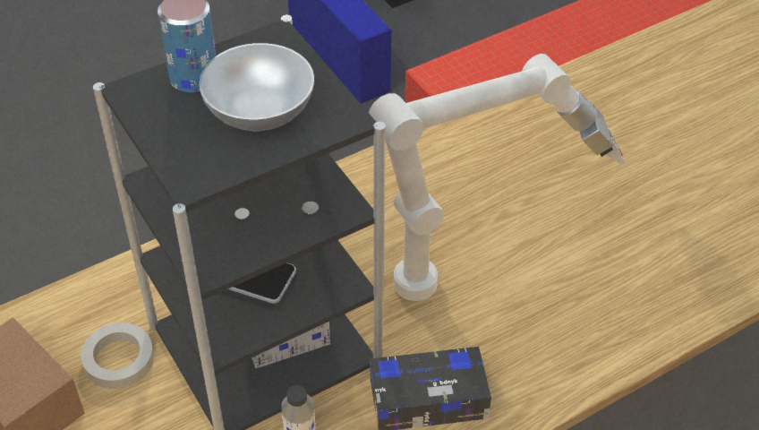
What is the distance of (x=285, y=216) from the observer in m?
1.65

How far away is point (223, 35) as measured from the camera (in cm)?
375.3

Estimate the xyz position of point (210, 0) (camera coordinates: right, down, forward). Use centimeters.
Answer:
(-56.1, -71.3, 387.5)

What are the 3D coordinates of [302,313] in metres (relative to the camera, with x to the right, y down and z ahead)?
(-0.117, 0.148, 1.755)

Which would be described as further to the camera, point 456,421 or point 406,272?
point 406,272

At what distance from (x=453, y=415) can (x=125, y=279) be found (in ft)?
2.07

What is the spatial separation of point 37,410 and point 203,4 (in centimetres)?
68.8

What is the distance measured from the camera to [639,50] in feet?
8.07

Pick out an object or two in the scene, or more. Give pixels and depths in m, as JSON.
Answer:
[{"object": "bottle", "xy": [298, 409], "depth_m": 1.754}, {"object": "can", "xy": [186, 41], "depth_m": 1.491}]

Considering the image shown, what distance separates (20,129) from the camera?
345.6 centimetres

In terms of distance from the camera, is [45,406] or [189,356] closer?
[45,406]

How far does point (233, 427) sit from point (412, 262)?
402mm

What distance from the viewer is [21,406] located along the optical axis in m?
1.75

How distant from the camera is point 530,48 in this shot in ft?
9.43

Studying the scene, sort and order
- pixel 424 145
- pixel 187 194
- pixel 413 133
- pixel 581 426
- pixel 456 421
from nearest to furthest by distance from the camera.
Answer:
pixel 187 194
pixel 413 133
pixel 456 421
pixel 424 145
pixel 581 426

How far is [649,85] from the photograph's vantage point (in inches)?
93.92

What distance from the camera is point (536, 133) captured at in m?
2.29

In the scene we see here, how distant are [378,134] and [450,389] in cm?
48.9
